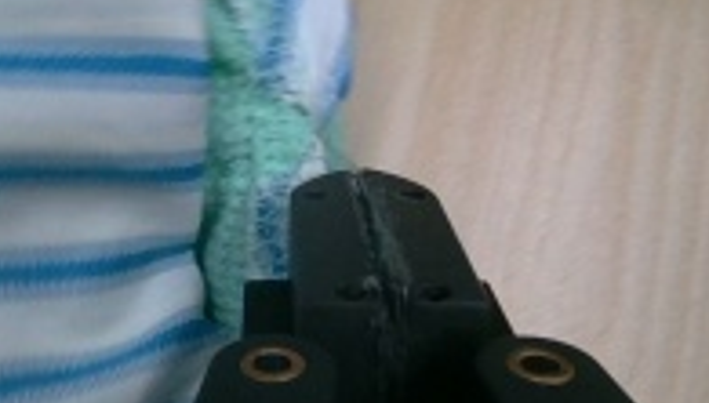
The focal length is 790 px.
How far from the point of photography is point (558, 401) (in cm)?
6.8

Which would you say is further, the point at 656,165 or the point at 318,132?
the point at 656,165

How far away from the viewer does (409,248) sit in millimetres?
87

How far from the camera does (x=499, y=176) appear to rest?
0.454ft

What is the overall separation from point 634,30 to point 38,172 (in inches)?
4.47

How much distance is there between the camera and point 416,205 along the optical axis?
0.318ft

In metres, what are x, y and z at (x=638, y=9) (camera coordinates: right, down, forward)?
(0.055, -0.038, 0.158)

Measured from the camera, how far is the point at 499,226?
0.443 ft

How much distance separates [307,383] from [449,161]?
76 mm

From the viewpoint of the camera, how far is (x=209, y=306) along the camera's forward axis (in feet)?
0.339

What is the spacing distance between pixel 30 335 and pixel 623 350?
9.2 centimetres

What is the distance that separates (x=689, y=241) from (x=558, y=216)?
0.024 m

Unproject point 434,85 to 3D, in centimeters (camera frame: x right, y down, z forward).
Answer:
(1.4, -2.1, 14.1)

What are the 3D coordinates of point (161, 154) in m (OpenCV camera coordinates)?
(-0.027, -0.007, 0.110)

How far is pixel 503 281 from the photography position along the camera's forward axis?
13.2cm

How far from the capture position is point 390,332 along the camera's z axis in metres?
0.077

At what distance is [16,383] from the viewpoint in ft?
0.300

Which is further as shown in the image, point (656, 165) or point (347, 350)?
point (656, 165)

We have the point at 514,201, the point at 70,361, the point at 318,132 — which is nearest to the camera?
the point at 70,361

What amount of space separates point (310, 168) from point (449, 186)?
0.032 meters

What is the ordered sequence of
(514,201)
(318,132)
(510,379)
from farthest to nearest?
(514,201)
(318,132)
(510,379)

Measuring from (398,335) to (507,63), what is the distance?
0.271 feet

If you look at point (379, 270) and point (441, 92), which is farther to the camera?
point (441, 92)
